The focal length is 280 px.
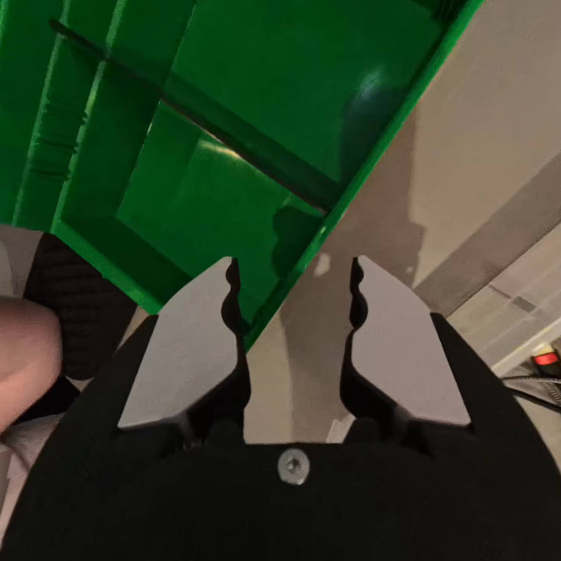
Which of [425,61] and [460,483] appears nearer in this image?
[460,483]

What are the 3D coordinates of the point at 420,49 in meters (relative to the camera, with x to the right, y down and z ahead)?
(0.091, -0.149, 0.168)

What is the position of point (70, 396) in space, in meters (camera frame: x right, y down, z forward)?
(-0.365, 0.202, 0.516)

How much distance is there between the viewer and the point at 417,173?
184 mm

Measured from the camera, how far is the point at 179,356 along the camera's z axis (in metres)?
0.079

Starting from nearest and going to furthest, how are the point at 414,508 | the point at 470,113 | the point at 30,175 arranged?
the point at 414,508 < the point at 470,113 < the point at 30,175

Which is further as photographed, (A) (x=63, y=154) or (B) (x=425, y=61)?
(A) (x=63, y=154)

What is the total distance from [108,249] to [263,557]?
261 mm

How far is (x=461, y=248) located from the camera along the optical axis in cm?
18.4

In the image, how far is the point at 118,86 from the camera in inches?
8.39

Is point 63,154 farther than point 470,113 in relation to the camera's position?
Yes

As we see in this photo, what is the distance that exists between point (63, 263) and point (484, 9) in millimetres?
406

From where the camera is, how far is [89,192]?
0.248 meters

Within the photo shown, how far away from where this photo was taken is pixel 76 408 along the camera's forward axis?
0.224ft

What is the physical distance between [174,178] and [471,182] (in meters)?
0.237

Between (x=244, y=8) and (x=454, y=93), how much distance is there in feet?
0.539

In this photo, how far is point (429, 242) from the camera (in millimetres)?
190

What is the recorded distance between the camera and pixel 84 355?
1.051 feet

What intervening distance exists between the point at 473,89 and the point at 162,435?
0.237 meters

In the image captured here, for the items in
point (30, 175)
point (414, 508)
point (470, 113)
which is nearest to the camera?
point (414, 508)

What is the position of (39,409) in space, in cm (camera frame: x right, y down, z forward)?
(-38.3, 20.6, 47.6)

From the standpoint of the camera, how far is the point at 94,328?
306 mm

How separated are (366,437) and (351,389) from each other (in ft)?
0.052
